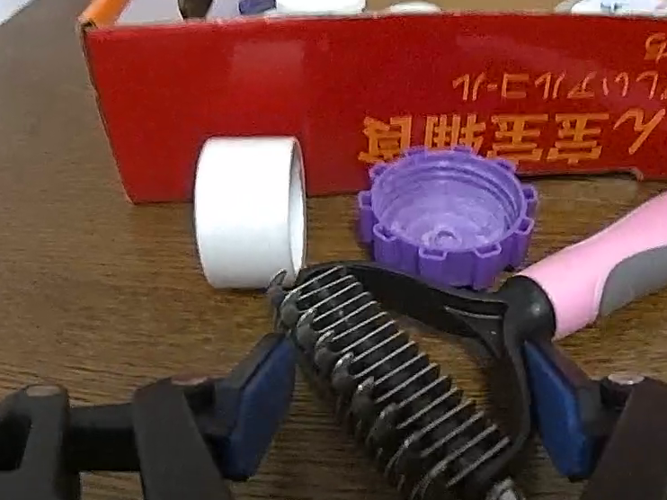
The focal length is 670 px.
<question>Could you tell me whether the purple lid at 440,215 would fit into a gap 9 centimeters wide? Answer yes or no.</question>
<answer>yes</answer>
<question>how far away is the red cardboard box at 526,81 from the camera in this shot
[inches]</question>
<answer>8.4 inches</answer>
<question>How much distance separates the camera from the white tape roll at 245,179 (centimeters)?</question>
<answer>17.8 centimeters</answer>
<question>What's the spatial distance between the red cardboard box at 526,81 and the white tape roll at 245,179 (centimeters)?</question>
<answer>9.4 centimeters</answer>
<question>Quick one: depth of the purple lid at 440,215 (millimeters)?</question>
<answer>201 millimeters</answer>
